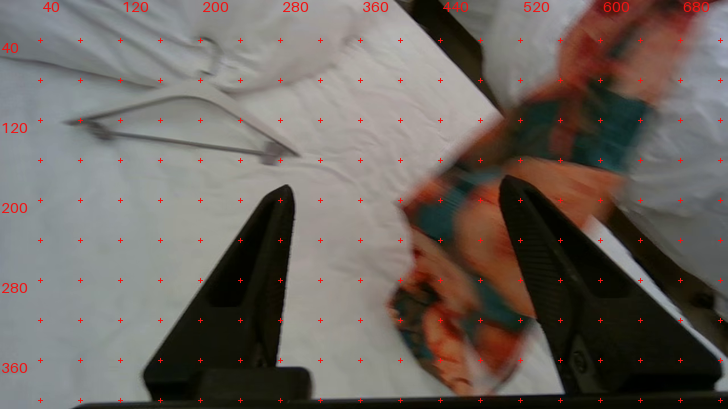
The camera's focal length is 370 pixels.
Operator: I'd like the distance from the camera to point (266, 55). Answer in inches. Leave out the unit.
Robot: 31
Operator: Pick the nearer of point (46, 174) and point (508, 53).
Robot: point (46, 174)
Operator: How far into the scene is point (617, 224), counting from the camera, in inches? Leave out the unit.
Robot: 55
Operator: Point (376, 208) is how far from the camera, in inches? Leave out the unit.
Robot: 28
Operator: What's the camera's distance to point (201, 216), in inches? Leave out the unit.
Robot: 26
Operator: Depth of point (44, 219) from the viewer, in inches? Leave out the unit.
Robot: 24
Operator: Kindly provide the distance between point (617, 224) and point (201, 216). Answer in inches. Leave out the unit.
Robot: 58
